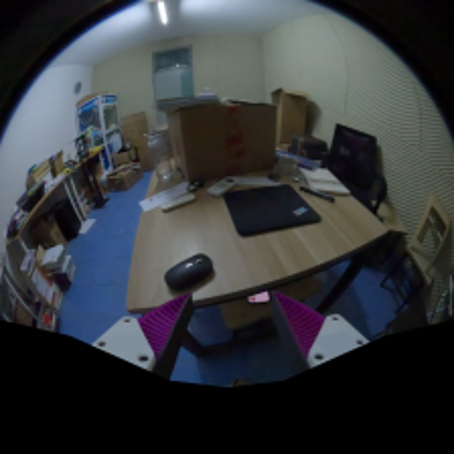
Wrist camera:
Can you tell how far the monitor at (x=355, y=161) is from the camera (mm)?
Roughly 1194 mm.
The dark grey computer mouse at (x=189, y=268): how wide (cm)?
Roughly 5.6 cm.
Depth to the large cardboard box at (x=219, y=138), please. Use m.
Roughly 0.611 m.
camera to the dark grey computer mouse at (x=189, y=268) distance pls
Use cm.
Roughly 32.7 cm.
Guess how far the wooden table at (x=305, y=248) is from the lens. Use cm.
Roughly 39.2 cm.
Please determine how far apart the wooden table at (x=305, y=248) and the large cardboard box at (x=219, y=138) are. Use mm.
Roughly 488 mm.
